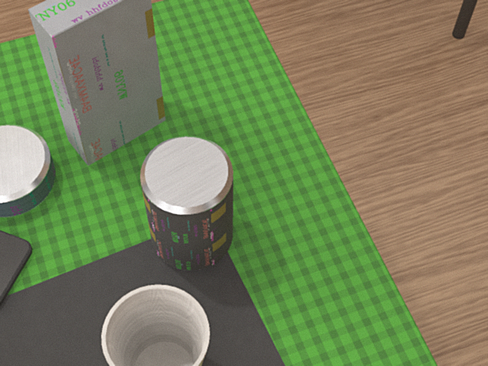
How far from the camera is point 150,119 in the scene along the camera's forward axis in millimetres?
773

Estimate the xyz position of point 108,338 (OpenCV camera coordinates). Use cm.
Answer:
(-10.0, 11.6, 59.1)

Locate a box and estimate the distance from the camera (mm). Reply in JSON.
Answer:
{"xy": [101, 70], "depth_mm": 674}

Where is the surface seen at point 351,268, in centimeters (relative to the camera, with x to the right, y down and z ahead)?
(9.6, 7.6, 71.1)

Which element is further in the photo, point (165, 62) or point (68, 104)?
point (165, 62)

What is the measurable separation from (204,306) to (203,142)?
0.482 ft

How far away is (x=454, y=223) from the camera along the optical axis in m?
1.502

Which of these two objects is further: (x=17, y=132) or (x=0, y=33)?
(x=0, y=33)

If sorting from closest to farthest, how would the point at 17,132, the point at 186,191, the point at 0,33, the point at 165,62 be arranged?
the point at 186,191 → the point at 17,132 → the point at 165,62 → the point at 0,33

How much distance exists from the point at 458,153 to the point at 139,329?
3.572 feet

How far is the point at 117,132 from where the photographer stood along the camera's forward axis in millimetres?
754

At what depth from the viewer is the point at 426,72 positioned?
169.3 cm

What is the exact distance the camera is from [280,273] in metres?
0.707

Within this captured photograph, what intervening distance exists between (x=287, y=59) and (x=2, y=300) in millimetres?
1126

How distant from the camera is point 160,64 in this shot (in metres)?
0.830

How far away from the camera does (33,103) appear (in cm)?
80.1

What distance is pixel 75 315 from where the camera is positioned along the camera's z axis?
0.684 metres

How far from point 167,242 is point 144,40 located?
0.173 meters
